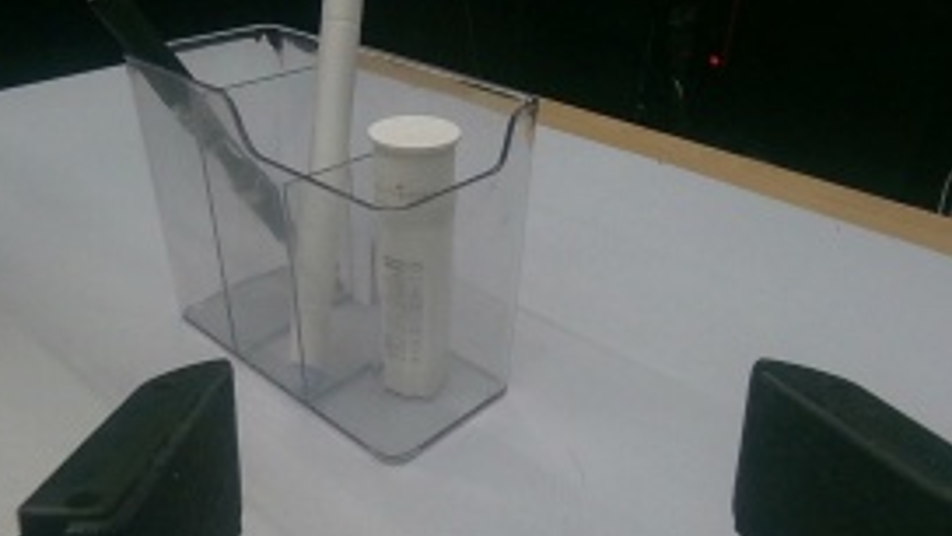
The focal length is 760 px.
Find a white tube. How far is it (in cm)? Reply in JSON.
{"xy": [411, 257], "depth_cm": 19.9}
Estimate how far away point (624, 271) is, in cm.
33.8
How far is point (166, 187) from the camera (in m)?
0.260
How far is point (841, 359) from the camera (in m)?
0.286
